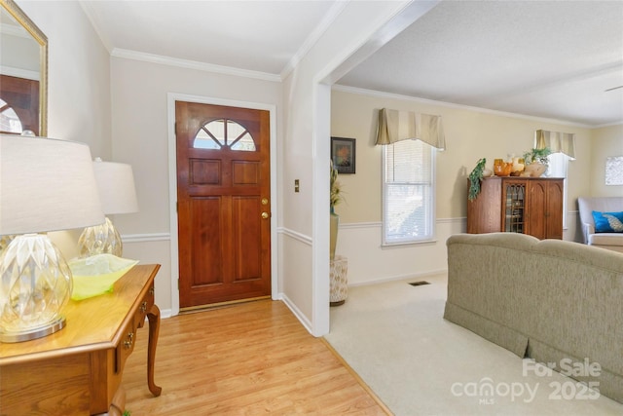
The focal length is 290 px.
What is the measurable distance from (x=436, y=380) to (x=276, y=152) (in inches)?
97.6

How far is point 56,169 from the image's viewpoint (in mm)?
797

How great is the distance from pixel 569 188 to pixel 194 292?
21.2 feet

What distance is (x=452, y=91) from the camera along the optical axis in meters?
3.59

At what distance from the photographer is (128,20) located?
2176mm

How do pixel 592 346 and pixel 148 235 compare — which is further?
pixel 148 235

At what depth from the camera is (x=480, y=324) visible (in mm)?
2361

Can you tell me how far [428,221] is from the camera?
4.10 m

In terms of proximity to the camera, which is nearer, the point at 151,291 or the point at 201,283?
the point at 151,291

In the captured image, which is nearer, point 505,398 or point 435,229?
point 505,398

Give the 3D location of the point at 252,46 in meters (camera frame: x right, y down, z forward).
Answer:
(-0.52, -1.42, 2.53)

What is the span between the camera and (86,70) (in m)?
2.02

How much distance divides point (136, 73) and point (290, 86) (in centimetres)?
144

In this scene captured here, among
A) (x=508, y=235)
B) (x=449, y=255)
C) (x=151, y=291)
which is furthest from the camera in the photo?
(x=449, y=255)

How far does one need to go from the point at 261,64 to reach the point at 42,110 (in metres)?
1.97

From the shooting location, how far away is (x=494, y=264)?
225 centimetres

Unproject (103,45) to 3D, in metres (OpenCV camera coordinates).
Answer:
(-1.74, -1.36, 2.41)

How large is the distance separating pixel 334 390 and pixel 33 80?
226cm

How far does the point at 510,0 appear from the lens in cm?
192

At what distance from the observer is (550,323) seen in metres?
1.91

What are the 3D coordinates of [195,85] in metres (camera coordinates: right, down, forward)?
(-1.16, -1.23, 2.87)

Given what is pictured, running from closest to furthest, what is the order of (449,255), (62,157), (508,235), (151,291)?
(62,157) < (151,291) < (508,235) < (449,255)

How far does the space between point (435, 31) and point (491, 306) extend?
7.28 ft
